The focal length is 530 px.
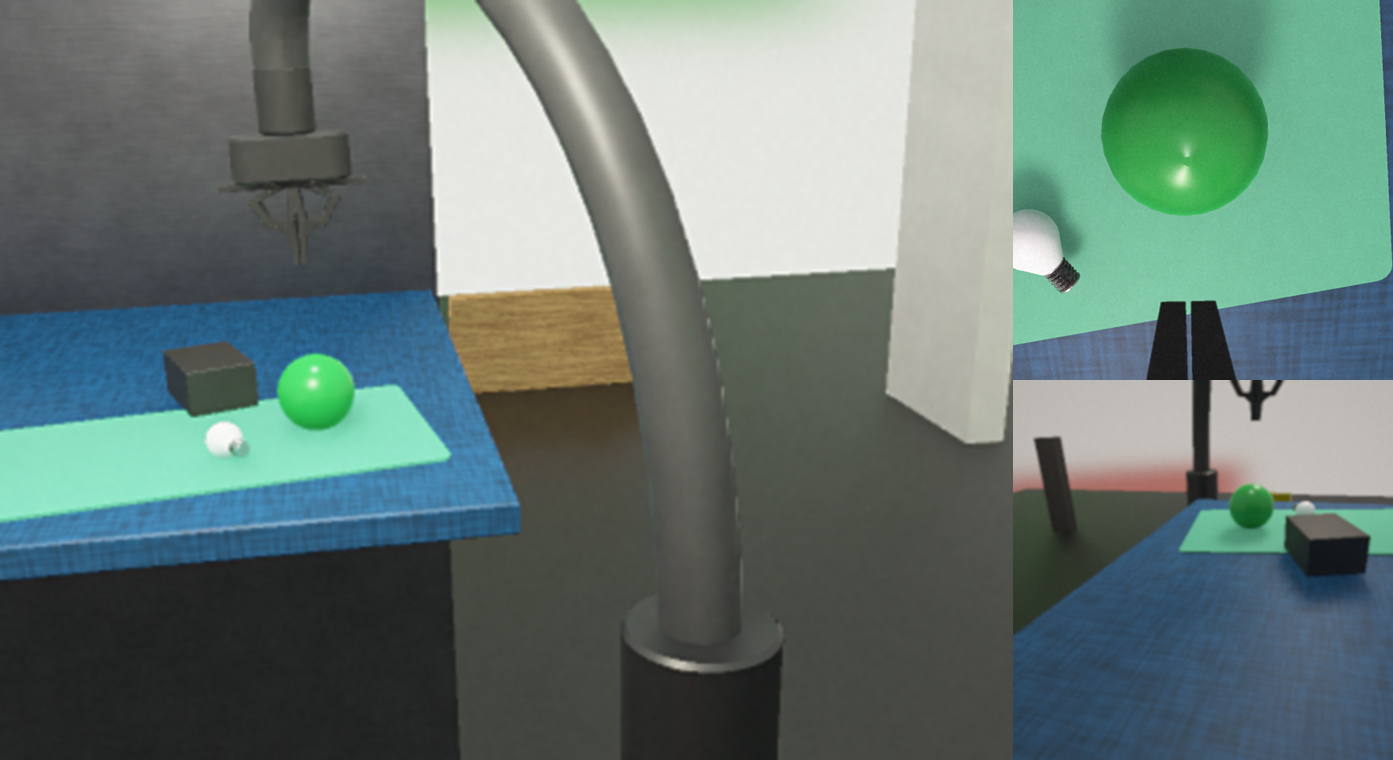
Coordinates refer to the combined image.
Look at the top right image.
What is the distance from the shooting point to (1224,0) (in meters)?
0.236

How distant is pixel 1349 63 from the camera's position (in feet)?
0.822

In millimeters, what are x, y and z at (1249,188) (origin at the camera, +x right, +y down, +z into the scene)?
(23, -1, 271)

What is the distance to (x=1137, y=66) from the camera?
20.6 cm

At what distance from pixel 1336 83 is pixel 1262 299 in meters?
0.123

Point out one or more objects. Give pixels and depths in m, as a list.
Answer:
- bulb (1035, 247): 0.245 m
- ball (1184, 132): 0.188 m

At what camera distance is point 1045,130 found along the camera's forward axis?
0.829 feet

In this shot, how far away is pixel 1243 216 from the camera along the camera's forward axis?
278mm

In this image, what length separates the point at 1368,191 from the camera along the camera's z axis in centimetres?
27.7

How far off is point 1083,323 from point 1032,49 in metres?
0.152

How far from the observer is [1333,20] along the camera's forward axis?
0.242 m

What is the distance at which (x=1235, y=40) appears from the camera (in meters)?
0.243

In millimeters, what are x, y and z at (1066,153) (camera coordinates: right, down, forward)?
(-67, -18, 258)
